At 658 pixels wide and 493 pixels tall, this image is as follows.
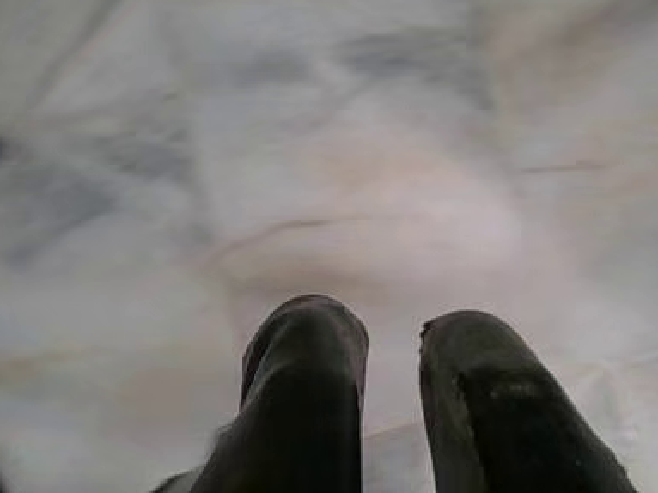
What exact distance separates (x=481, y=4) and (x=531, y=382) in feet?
2.09

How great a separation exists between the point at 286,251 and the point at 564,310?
262 mm

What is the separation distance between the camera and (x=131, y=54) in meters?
0.66

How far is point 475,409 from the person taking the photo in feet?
0.22

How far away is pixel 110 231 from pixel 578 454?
637mm

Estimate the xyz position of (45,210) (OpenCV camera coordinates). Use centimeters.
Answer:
(-26.7, -3.4, 66.0)

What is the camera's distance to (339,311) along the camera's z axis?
0.307 ft

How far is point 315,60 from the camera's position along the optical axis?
654 mm

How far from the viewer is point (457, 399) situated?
2.73 inches

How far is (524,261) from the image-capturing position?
0.63m

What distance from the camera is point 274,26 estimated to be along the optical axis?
0.66 m

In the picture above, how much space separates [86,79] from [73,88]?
0.050 feet

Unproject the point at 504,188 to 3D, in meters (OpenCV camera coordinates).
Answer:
(0.160, -0.054, 0.633)

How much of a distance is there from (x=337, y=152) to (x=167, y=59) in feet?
0.59

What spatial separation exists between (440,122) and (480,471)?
0.60 metres

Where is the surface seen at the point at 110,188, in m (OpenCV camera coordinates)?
(-0.205, -0.054, 0.658)

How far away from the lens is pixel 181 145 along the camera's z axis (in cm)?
65.7

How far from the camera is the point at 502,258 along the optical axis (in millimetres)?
630
